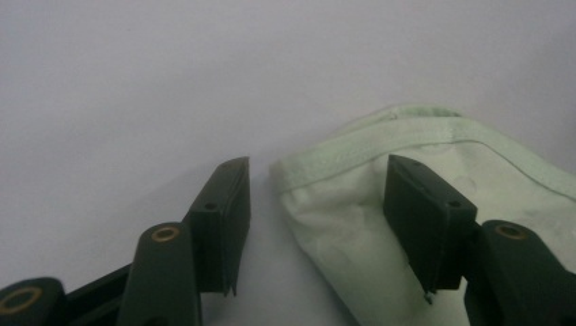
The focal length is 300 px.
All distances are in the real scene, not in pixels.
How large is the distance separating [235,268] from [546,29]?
23.6cm

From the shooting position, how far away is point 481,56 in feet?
0.544

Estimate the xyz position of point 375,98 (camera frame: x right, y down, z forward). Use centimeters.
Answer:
(4.2, -3.1, 14.1)

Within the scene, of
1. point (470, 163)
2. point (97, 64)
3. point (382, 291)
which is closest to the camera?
point (382, 291)

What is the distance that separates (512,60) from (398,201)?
14.5cm

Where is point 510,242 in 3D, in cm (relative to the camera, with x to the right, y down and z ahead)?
(4.6, 1.7, 6.1)

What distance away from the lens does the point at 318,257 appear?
0.285 feet

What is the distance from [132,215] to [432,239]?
95 millimetres

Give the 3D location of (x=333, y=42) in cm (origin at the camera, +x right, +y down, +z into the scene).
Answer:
(2.4, -6.3, 15.4)

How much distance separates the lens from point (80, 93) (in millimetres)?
122

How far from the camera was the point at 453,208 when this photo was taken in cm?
6.7

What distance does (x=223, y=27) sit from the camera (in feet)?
0.489

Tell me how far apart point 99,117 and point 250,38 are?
0.256 feet

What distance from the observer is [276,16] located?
0.518 ft

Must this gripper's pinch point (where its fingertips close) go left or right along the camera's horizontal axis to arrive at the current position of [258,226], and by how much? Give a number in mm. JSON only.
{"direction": "left", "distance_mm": 20}

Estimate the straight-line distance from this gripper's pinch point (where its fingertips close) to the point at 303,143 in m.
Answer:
0.020

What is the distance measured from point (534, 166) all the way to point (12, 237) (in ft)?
0.599

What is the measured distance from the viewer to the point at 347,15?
16.6 cm

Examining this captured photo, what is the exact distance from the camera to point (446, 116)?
12.0 cm

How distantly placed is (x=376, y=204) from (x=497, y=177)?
46 millimetres

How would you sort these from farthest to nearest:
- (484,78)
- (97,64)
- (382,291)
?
(484,78)
(97,64)
(382,291)

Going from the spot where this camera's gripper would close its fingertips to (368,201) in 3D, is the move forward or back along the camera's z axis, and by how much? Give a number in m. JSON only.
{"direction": "back", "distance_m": 0.018}

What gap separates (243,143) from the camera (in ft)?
0.398

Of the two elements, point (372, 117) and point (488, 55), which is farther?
point (488, 55)

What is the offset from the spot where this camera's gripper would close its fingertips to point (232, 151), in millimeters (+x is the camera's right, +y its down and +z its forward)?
(-32, -12, 5)

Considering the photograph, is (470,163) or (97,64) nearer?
(470,163)

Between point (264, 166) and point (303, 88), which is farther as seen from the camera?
point (303, 88)
